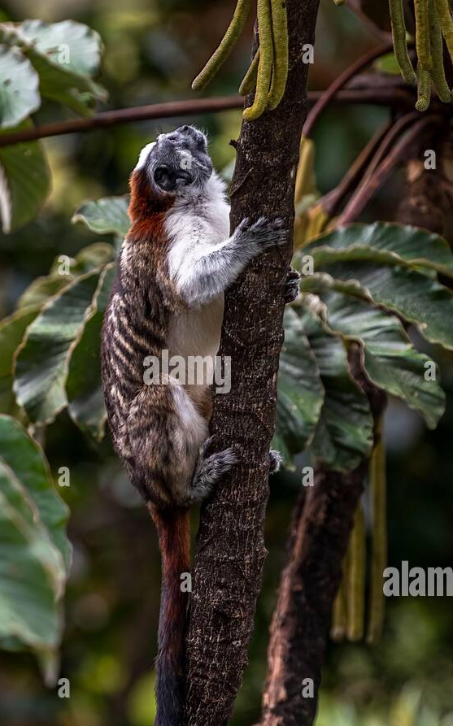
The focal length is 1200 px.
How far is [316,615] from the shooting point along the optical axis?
2.51 metres

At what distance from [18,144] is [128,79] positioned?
2619 mm

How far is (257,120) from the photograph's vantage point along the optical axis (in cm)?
177

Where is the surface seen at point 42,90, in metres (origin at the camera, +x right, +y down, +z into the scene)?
(-0.40, -0.60, 2.65)

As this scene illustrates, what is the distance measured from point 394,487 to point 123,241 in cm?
204

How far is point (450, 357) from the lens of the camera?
433cm

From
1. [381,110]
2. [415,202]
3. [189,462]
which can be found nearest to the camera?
[189,462]

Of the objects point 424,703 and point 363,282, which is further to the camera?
point 424,703

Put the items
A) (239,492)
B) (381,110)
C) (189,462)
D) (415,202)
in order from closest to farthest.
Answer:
(239,492), (189,462), (415,202), (381,110)

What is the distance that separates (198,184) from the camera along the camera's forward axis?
2.73 metres

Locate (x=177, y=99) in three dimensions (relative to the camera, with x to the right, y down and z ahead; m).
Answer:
(-0.21, -1.11, 5.09)

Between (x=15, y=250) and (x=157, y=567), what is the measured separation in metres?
1.53

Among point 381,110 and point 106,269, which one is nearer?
point 106,269

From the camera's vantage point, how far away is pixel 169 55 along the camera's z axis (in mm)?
5072

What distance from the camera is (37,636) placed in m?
0.92

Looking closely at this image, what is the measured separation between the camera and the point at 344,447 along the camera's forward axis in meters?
2.33

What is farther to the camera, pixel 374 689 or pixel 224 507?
pixel 374 689

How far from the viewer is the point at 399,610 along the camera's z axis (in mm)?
5053

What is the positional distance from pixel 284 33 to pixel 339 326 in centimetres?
88

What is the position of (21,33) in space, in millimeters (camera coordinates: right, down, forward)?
(-438, -702, 2579)

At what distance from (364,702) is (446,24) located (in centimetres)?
414

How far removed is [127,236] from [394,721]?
8.27ft

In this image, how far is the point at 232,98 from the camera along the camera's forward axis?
2695mm
